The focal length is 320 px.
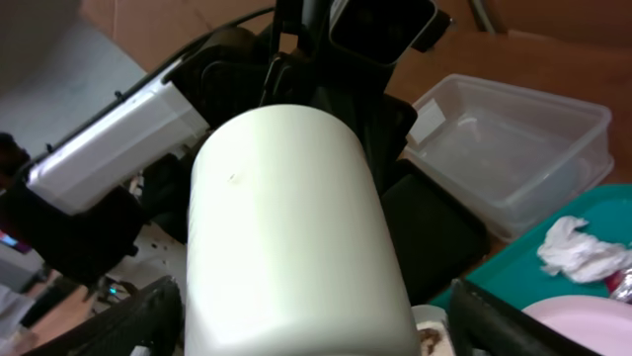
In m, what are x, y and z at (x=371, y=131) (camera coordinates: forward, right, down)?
(0.172, 0.031, -0.024)

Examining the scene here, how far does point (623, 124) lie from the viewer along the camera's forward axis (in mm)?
479

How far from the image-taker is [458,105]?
67.2 centimetres

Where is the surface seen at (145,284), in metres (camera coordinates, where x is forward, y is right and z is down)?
(0.390, -0.205, 0.132)

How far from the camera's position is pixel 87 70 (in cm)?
258.3

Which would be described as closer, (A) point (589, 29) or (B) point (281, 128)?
(B) point (281, 128)

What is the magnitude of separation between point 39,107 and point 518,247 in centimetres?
342.2

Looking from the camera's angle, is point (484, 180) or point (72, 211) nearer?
point (72, 211)

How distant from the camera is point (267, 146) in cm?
9.8

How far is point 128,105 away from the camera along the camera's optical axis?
0.26 meters

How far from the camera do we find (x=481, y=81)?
0.58 m

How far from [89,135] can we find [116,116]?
3.2 cm

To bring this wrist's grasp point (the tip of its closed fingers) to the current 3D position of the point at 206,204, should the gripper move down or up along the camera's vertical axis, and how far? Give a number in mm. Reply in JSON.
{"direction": "up", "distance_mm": 27}

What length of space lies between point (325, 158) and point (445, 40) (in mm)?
1042

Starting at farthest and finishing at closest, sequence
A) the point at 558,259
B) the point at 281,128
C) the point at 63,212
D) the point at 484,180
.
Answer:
1. the point at 484,180
2. the point at 558,259
3. the point at 63,212
4. the point at 281,128

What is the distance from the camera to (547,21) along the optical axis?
0.67m

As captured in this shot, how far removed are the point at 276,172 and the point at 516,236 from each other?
1.570 ft

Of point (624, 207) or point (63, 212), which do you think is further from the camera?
point (624, 207)

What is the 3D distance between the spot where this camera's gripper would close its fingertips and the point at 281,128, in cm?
5.2

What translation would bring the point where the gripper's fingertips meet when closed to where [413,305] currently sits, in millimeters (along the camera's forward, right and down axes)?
(392, 153, 161)

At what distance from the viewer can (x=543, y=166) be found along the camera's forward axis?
50.5cm

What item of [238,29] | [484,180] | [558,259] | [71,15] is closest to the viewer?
[238,29]

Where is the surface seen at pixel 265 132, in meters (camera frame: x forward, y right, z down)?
(0.102, -0.015, -0.014)

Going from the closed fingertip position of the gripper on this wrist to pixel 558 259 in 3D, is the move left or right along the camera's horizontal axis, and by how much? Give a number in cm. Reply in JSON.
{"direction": "right", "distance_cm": 30.2}

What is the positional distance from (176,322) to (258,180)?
0.05m

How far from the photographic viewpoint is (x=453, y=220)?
21.34 inches

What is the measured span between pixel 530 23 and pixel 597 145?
1.503 feet
